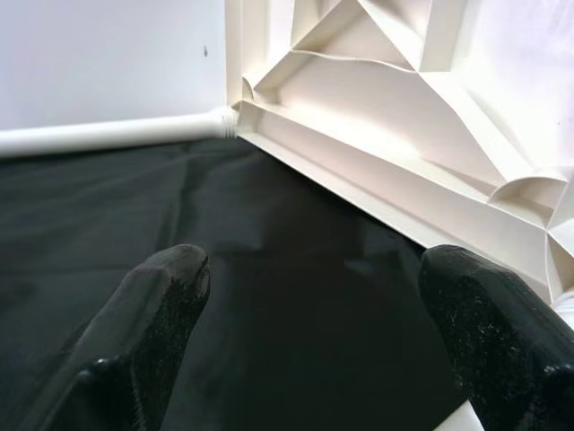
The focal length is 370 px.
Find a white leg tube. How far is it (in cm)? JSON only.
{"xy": [218, 123], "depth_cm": 53.6}
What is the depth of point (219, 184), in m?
0.41
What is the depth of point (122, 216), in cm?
33.4
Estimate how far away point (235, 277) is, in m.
0.27
